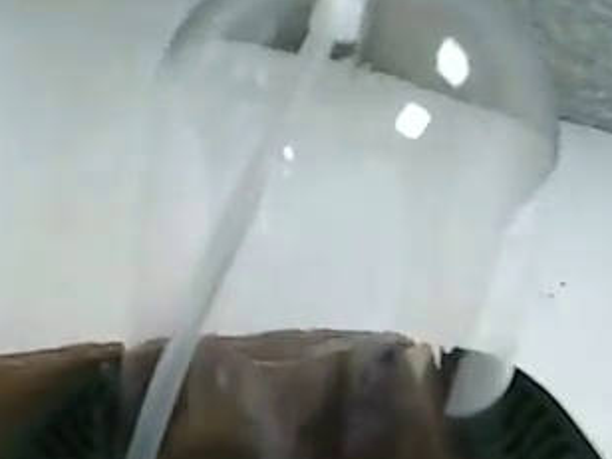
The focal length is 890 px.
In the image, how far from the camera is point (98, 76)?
287mm

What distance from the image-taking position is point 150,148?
26.1cm

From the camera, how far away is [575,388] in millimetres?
226

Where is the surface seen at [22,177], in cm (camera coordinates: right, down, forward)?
(-7.8, -1.4, 24.8)

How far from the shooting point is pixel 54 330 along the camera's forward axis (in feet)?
0.69

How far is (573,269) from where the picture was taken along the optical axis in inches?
10.19

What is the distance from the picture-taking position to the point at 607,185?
0.29 meters

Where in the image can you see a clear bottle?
[342,169]

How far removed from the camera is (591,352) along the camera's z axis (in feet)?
0.78

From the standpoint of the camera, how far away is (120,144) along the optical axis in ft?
0.87

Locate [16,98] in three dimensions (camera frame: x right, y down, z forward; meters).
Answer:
(-0.086, -0.039, 0.272)
